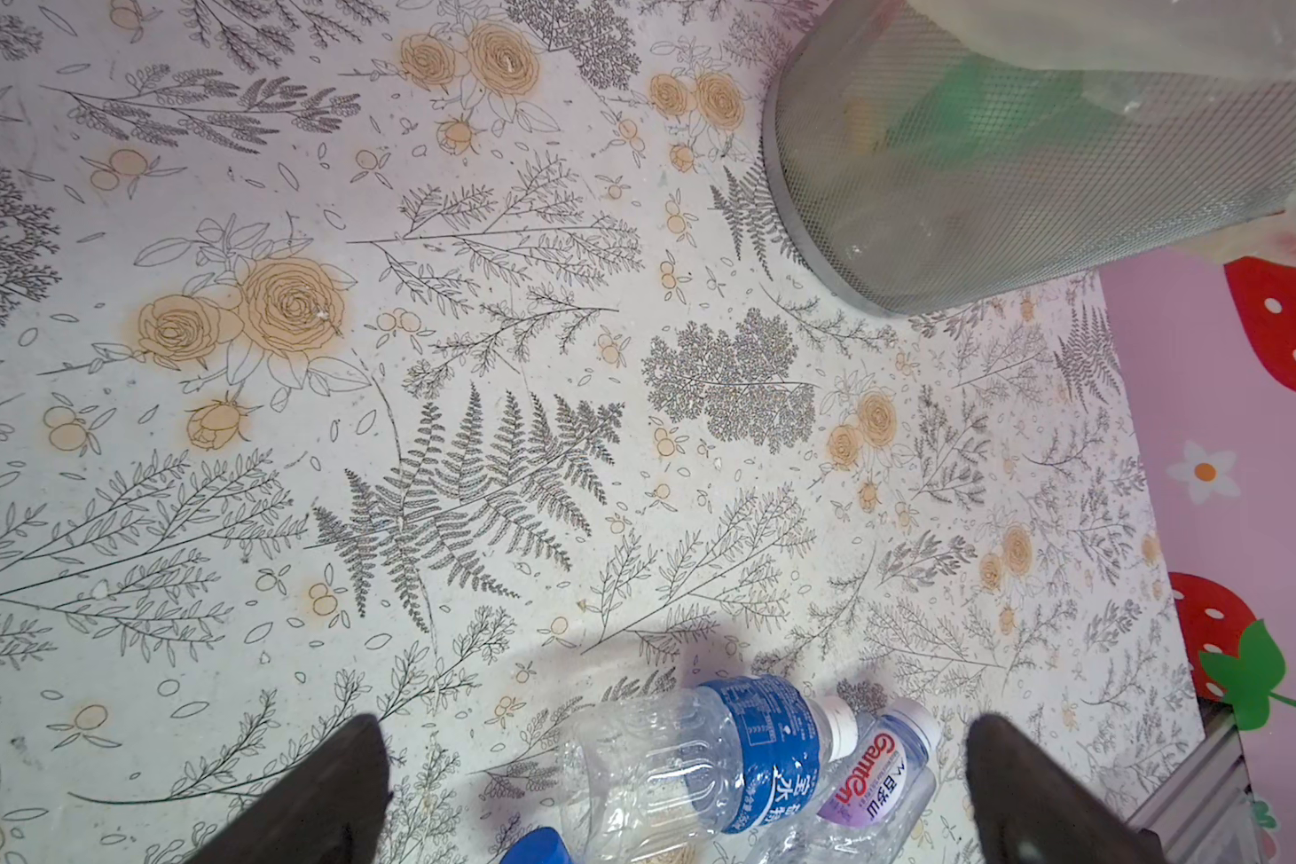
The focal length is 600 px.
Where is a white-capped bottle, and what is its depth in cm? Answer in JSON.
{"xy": [686, 765], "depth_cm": 26.6}
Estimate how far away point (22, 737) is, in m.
0.21
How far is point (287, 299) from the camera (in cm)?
26.6
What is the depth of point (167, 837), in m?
0.22
